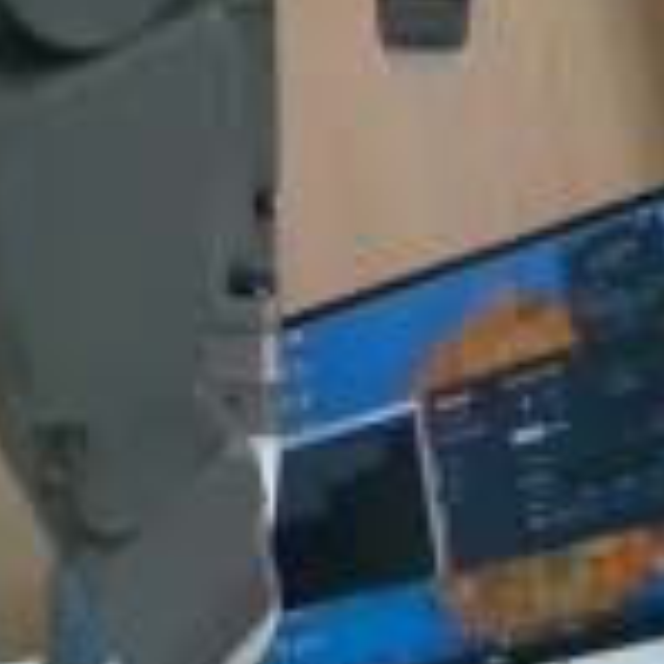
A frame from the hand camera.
1. From where this photo was taken, how far away is the point at <499, 130>? Roughly is fine.
2.6 m
2. Can you tell how far the point at <372, 318> is from the camera? Roughly is fine.
1.0 m
3. Please report the distance between the lens and the point at <305, 278>. Roughly is fine.
2.7 m
4. What is the distance between the camera and the point at <392, 137>? Roughly is fine.
2.7 m
5. Not the pixel distance, the real one: how far is the point at <499, 130> from the point at <305, 278>? Roughly is fine.
0.7 m
